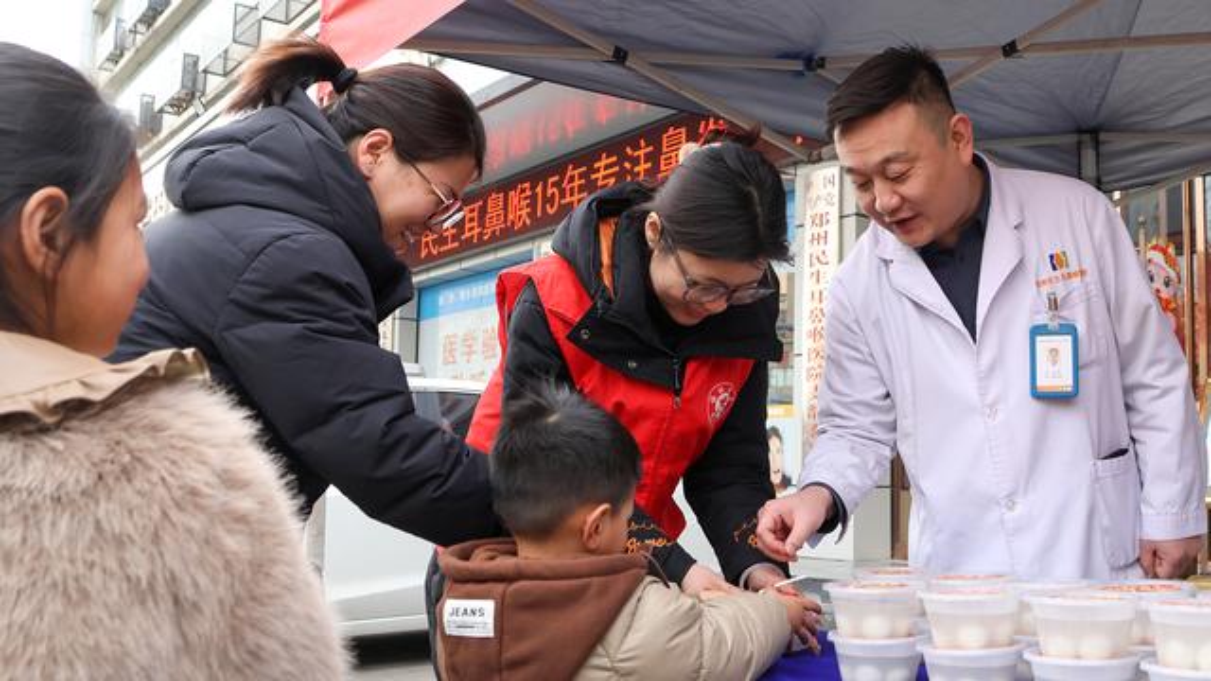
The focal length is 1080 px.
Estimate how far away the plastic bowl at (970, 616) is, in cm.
123.2
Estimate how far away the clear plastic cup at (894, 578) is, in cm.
156.9
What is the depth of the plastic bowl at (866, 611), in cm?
133.5
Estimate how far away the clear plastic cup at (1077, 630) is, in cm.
114.8
